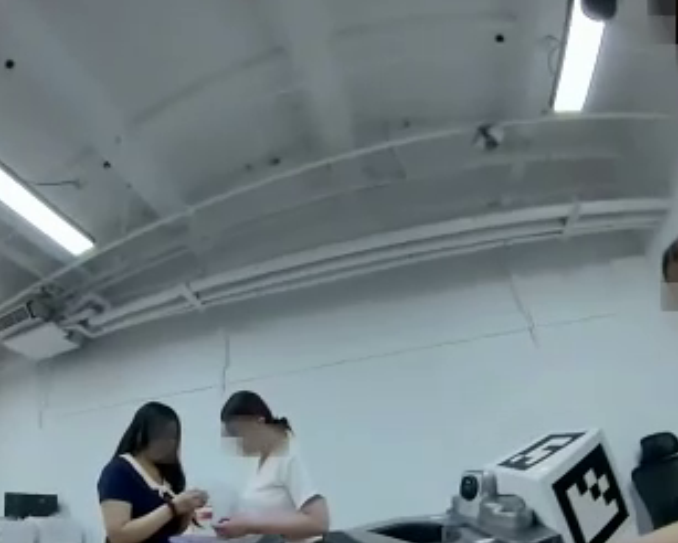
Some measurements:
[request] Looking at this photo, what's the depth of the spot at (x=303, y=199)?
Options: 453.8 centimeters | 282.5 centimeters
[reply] 282.5 centimeters
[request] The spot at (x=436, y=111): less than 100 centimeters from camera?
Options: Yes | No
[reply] No
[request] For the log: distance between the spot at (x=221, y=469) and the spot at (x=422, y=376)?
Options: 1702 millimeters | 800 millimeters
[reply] 1702 millimeters
